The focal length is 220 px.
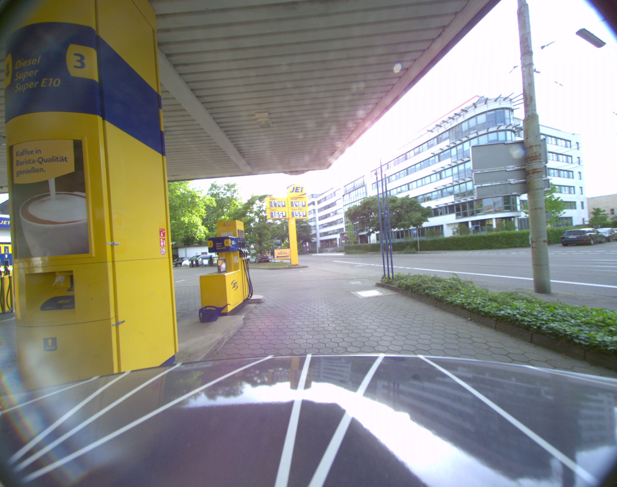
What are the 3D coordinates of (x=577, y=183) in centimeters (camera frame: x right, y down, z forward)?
(5526, -1288, 4468)

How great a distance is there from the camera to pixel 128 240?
221cm

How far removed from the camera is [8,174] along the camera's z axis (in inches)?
69.0

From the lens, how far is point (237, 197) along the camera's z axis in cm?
5761

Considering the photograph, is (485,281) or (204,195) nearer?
(485,281)

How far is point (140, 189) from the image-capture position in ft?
7.90

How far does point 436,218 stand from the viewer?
126ft

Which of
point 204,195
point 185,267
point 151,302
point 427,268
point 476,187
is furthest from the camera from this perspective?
point 204,195

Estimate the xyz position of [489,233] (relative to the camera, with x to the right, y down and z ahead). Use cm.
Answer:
(2373, -169, 2867)

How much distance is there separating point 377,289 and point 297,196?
14.7 metres

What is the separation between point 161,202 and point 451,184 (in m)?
42.6

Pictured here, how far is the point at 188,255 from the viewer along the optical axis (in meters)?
35.9

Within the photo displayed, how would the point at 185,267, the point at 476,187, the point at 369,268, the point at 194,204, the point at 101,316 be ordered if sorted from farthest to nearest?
the point at 194,204 → the point at 185,267 → the point at 369,268 → the point at 476,187 → the point at 101,316

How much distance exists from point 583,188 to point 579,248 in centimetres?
4449

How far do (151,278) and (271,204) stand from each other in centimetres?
1834

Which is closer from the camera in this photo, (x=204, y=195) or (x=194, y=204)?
(x=194, y=204)

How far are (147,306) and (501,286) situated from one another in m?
10.9

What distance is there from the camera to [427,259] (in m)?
20.7

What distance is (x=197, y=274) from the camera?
1920 centimetres

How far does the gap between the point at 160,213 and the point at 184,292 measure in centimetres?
913

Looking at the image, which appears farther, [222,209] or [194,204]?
[222,209]

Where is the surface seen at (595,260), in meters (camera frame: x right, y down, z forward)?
(16.28, 0.82, 12.33)

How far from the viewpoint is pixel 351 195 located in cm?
6150
